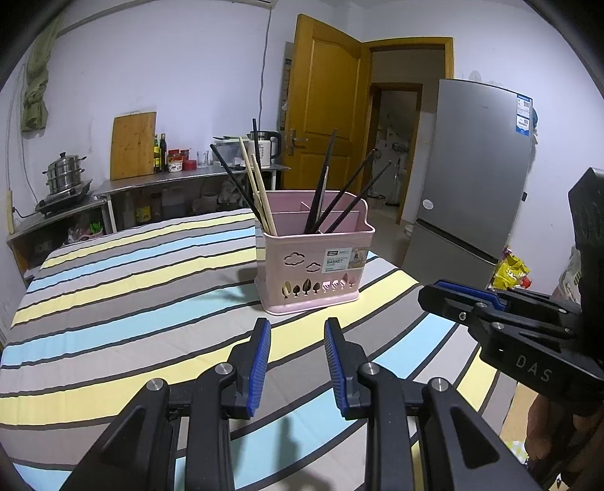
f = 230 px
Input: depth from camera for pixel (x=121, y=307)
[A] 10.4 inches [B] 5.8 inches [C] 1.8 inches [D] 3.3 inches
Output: [A] 10.4 inches
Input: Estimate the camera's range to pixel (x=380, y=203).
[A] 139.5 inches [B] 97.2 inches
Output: [A] 139.5 inches
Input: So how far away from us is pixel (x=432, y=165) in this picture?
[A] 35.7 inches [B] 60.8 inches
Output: [A] 35.7 inches
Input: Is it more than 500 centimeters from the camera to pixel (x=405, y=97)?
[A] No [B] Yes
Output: [A] No
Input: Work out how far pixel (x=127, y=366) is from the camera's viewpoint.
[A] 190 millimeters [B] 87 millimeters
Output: [A] 190 millimeters
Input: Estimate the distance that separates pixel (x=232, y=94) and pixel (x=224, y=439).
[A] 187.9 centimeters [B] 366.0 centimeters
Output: [A] 187.9 centimeters
